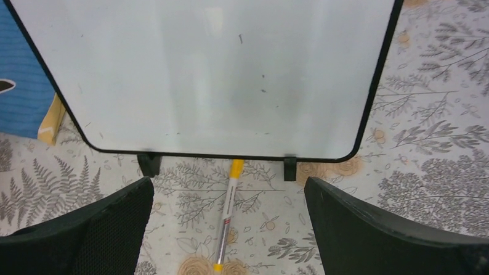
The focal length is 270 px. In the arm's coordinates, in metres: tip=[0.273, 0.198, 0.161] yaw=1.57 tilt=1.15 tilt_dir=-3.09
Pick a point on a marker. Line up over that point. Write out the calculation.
Marker: at (237, 166)
Going straight down, the gripper lands at: (250, 204)
Error right in the image ≈ -0.014 m
Error up in the image ≈ 0.042 m
Image right, in the arm's axes = (cos(yaw), sin(yaw)) = (cos(1.57), sin(1.57)) = (0.001, 1.000)
Image up, in the arm's axes = (-sin(yaw), cos(yaw)) = (-1.000, 0.001)
Move = error right × image right + error up × image up = -0.014 × (0.001, 1.000) + 0.042 × (-1.000, 0.001) = (-0.042, -0.014) m
Target = tip + move = (0.273, 0.198) + (-0.042, -0.014) = (0.231, 0.184) m
Length of the move = √((-0.042)² + (-0.014)²) = 0.044 m
Lined up already (within 0.02 m)? 0.044 ≥ 0.02, so no
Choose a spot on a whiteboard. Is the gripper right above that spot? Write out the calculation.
Whiteboard: at (215, 77)
Going straight down, the gripper lands at: (250, 204)
Error right in the image ≈ -0.020 m
Error up in the image ≈ 0.100 m
Image right, in the arm's axes = (cos(yaw), sin(yaw)) = (cos(1.57), sin(1.57)) = (0.001, 1.000)
Image up, in the arm's axes = (-sin(yaw), cos(yaw)) = (-1.000, 0.001)
Move = error right × image right + error up × image up = -0.020 × (0.001, 1.000) + 0.100 × (-1.000, 0.001) = (-0.100, -0.020) m
Target = tip + move = (0.273, 0.198) + (-0.100, -0.020) = (0.173, 0.178) m
Length of the move = √((-0.100)² + (-0.020)²) = 0.102 m
Lined up (within 0.02 m)? 0.102 ≥ 0.02, so no
